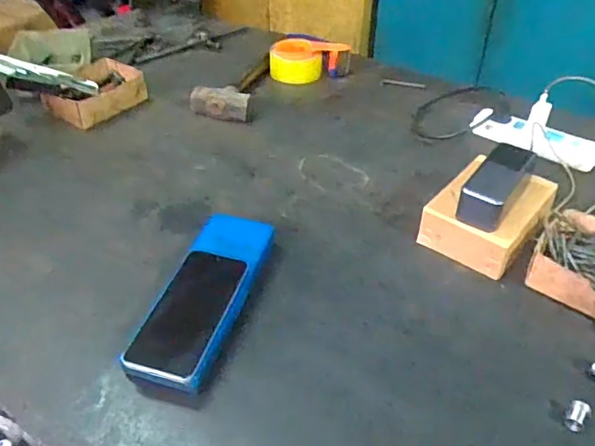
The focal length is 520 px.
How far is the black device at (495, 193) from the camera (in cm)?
66.7
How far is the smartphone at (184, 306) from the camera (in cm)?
55.6
